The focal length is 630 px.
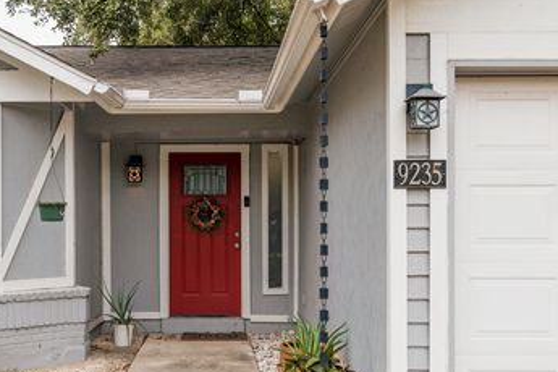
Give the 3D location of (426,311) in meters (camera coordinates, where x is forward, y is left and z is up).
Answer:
(3.43, -0.77, -0.67)

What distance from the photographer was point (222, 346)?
6351 mm

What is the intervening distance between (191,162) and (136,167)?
0.64 meters

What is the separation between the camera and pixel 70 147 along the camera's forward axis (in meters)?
5.70

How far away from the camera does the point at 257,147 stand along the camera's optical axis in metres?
7.25

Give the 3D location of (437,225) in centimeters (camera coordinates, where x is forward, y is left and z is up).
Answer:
(344, -82, -22)

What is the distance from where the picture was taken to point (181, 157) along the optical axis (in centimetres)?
720

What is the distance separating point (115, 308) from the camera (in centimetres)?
657

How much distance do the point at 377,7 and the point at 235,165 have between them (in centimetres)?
375

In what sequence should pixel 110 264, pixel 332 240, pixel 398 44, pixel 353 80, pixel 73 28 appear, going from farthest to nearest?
pixel 73 28 > pixel 110 264 > pixel 332 240 > pixel 353 80 > pixel 398 44

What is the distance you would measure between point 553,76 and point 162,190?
443cm

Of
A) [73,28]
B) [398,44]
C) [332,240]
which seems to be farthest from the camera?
[73,28]

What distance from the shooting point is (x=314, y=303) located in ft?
19.5

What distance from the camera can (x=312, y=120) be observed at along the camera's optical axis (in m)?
6.17

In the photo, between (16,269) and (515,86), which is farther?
(16,269)

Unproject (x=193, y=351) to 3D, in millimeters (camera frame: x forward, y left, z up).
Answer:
(6081, 849, -1646)

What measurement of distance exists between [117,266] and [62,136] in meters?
1.93

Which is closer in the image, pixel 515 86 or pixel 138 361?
pixel 515 86

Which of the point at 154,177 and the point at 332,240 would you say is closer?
the point at 332,240

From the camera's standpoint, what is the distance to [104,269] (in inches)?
273

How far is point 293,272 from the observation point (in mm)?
7148

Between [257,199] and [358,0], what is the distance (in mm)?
3917

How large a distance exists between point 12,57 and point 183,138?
224cm
